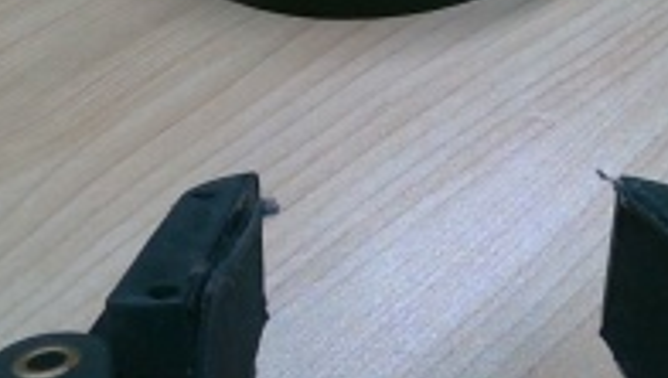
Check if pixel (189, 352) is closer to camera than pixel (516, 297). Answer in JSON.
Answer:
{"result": true}
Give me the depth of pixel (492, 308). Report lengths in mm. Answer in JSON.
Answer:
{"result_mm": 152}
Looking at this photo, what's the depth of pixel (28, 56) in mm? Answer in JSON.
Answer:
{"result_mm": 217}
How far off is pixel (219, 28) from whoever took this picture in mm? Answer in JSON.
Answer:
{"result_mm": 218}
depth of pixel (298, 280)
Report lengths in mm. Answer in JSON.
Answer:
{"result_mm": 160}
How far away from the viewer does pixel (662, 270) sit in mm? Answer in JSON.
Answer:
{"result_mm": 86}
